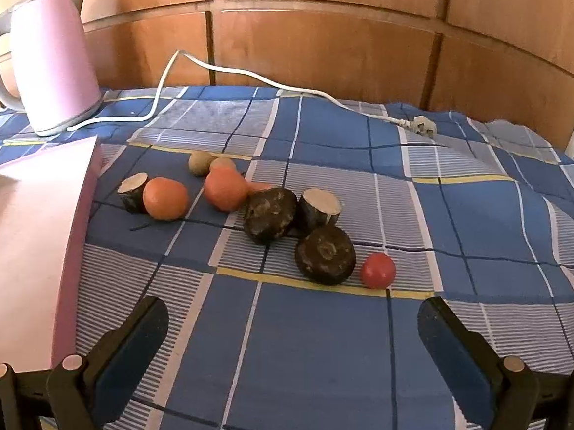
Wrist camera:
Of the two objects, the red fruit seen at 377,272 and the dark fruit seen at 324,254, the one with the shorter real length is the red fruit.
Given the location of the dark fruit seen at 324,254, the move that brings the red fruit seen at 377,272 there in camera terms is 0.03 meters to the left, 0.01 meters up and 0.01 meters forward.
